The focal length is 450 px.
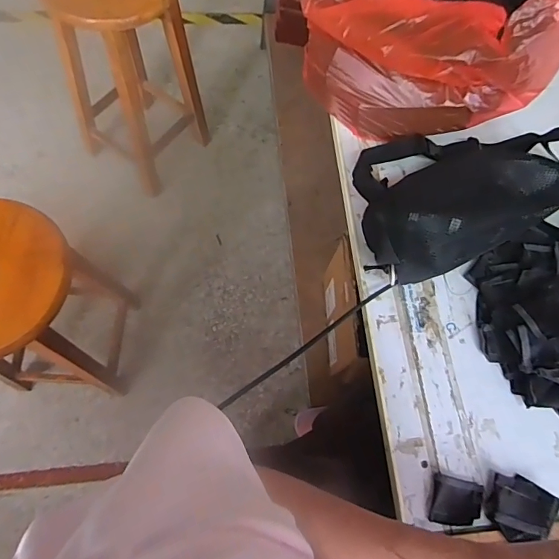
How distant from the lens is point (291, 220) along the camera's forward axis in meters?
1.299

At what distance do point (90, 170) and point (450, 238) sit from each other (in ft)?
4.408

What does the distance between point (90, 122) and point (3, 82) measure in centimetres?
48.5

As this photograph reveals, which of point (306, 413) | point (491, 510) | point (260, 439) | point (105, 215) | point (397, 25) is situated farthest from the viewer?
point (105, 215)

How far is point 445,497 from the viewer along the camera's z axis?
1.589 feet

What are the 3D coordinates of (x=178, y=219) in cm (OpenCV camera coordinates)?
(-33.2, -19.9, 147.4)

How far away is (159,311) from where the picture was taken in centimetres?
131.4

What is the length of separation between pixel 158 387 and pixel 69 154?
860 mm

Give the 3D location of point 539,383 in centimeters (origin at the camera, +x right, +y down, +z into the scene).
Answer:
(30.8, 12.3, 52.6)

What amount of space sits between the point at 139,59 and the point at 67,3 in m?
0.299

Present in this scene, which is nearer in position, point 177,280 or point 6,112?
point 177,280

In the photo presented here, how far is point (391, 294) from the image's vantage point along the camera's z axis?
0.567 metres

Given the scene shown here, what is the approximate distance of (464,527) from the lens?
471 millimetres

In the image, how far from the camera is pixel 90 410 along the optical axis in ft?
4.046

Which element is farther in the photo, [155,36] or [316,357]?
[155,36]

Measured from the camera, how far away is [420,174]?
740mm

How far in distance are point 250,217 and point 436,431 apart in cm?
104.8

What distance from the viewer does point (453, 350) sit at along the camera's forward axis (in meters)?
0.550

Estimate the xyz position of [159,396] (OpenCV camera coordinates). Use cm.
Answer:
(-34.0, 33.4, 126.7)

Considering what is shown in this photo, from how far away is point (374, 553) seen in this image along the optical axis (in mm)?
324

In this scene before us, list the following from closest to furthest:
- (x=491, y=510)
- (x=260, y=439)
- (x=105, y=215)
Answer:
(x=491, y=510) → (x=260, y=439) → (x=105, y=215)

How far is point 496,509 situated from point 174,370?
0.971 metres

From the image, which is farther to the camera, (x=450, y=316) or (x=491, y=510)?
(x=450, y=316)
